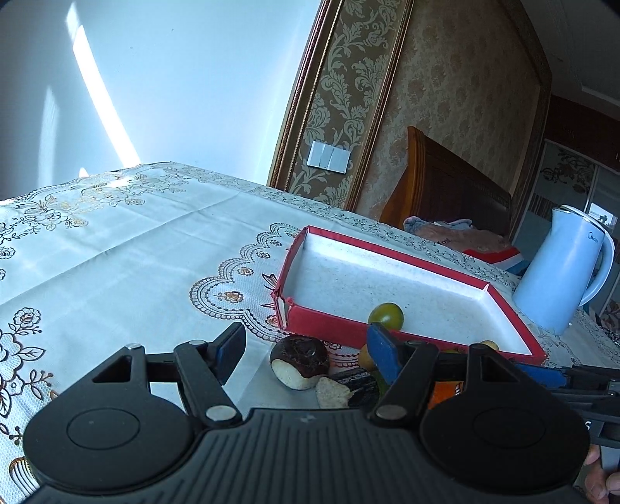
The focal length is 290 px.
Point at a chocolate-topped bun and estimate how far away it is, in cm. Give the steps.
Location: (300, 359)
Edges: (270, 362), (329, 362)
Apparent size = 329 - 270 = 59 px
Physical size ≈ 4.1 cm
Distance = focal length × physical size / apparent size = 290 × 4.1 / 59 = 20.2 cm
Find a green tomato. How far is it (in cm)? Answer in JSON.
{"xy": [388, 314], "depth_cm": 25.5}
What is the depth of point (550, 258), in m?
0.405
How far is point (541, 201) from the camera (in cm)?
262.1
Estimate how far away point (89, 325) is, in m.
0.167
